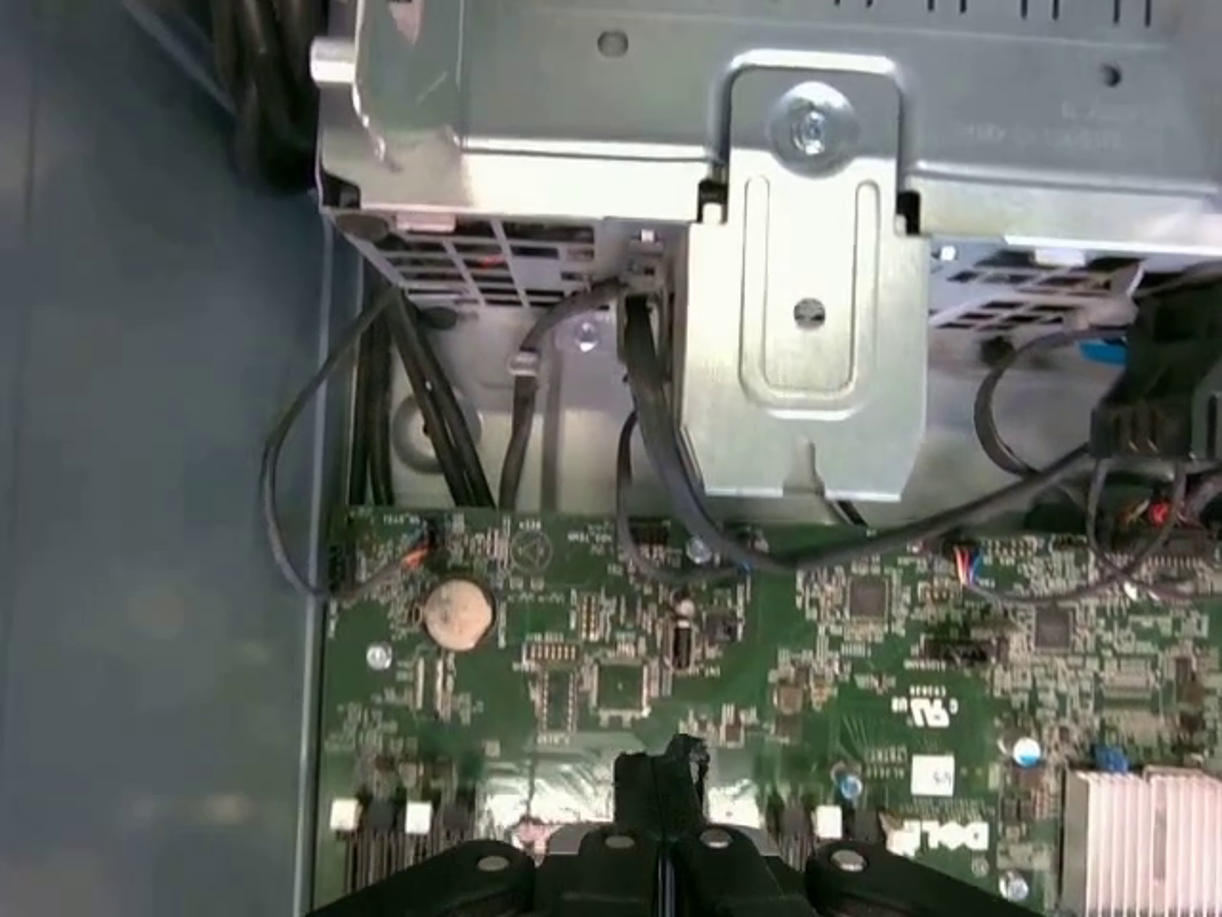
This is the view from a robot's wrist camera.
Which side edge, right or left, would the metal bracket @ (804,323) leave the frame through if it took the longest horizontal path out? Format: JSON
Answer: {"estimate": "left"}
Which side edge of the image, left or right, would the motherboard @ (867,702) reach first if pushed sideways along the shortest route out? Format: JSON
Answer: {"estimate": "right"}
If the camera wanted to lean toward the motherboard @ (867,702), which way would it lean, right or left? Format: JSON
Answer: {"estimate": "right"}
